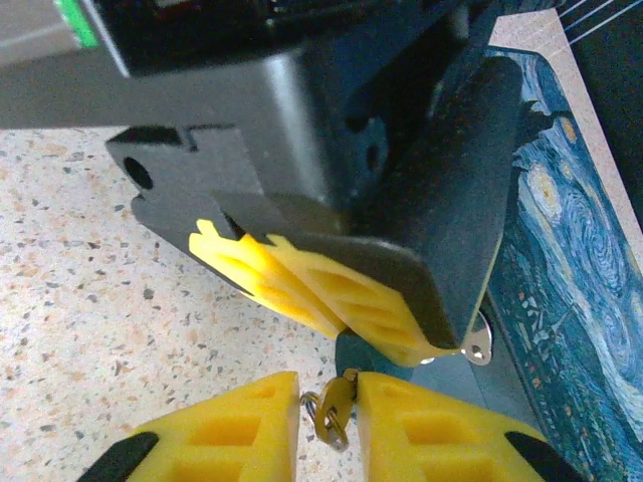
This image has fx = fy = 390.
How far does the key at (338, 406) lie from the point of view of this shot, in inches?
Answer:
3.5 inches.
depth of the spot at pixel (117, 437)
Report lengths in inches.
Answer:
4.6 inches.
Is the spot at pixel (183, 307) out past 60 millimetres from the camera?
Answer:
Yep.
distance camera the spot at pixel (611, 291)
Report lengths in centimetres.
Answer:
15.8 centimetres.
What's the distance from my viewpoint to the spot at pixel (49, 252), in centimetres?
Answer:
11.8 centimetres.
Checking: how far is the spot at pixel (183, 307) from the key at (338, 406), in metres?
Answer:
0.072 metres.
